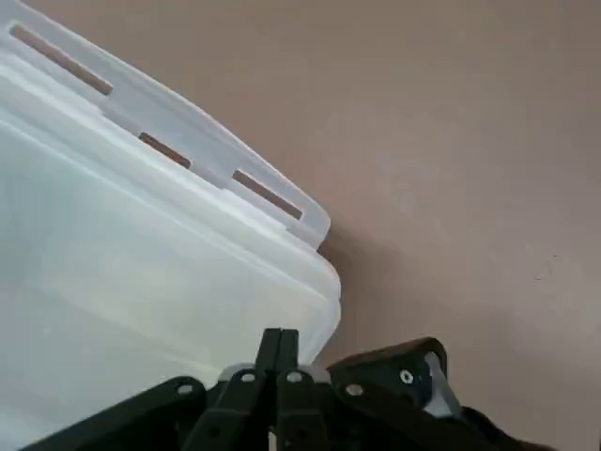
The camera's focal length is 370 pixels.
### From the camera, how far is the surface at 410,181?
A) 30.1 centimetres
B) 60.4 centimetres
A) 30.1 centimetres

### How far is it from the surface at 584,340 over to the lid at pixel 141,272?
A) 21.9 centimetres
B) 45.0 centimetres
B) 45.0 centimetres

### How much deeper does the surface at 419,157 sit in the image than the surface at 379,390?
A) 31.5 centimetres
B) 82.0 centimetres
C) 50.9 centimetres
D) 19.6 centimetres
D) 19.6 centimetres

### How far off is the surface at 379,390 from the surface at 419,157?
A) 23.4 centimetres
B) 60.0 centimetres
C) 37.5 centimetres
A) 23.4 centimetres

